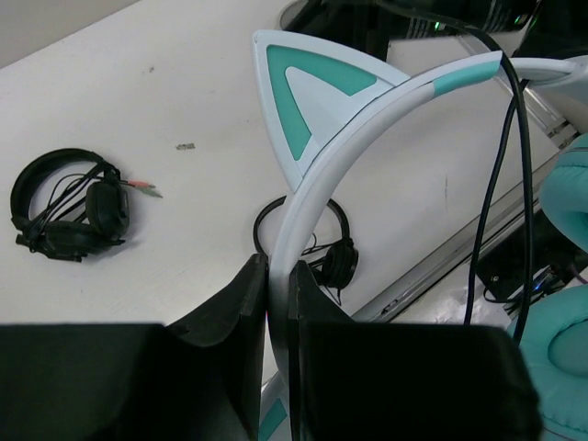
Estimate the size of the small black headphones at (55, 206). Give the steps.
Physical size ≈ 17.2 cm
Endpoints: (11, 211), (127, 199)
Apparent size = √((127 - 11)² + (211 - 199)²) = 117 px
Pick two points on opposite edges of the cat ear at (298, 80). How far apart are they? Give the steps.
Physical size ≈ 3.9 cm
Endpoints: (255, 35), (343, 126)
Apparent size = √((343 - 255)² + (126 - 35)²) = 127 px
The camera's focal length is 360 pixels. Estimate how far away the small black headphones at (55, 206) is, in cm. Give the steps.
Distance from the camera = focal length · physical size / apparent size = 360 · 17.2 / 117 = 52.9 cm
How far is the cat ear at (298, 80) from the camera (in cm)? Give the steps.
Distance from the camera = focal length · physical size / apparent size = 360 · 3.9 / 127 = 11.1 cm
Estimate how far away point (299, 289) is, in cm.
10.5
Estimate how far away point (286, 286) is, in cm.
11.9
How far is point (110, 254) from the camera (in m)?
0.557
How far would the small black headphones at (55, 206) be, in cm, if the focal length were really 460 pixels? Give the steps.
Distance from the camera = focal length · physical size / apparent size = 460 · 17.2 / 117 = 67.6 cm
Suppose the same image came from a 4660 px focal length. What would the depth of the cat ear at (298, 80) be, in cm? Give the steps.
Distance from the camera = focal length · physical size / apparent size = 4660 · 3.9 / 127 = 143.1 cm
